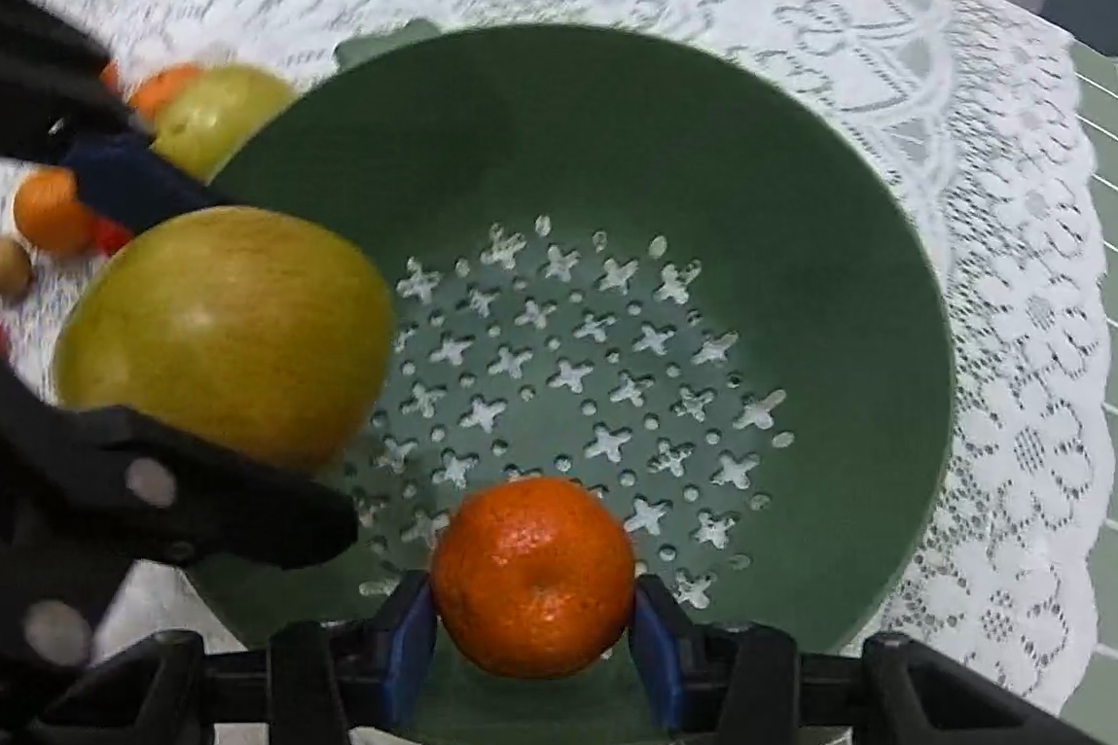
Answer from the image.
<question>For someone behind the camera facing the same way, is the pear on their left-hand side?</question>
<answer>Yes.</answer>
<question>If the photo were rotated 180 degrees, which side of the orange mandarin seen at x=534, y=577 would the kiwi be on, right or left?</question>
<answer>Right.</answer>
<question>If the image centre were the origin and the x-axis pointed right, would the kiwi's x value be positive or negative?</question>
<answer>Negative.</answer>
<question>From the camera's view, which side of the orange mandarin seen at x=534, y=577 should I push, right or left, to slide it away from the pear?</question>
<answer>Left.</answer>
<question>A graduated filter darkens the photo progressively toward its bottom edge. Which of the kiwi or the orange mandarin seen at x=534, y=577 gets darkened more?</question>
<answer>The orange mandarin.</answer>
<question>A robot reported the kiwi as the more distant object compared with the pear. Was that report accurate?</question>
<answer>Yes.</answer>
